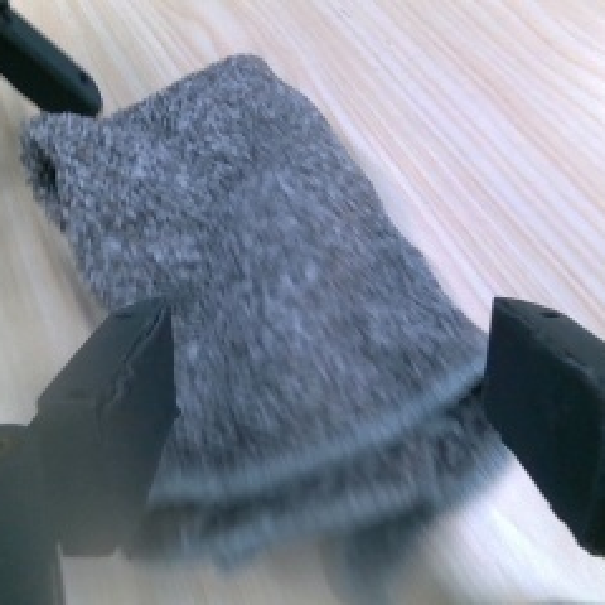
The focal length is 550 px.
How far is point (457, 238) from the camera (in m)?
0.18
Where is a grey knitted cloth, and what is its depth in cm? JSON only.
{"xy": [205, 192], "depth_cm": 15.7}
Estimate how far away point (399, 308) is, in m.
0.14
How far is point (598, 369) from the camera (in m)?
0.07
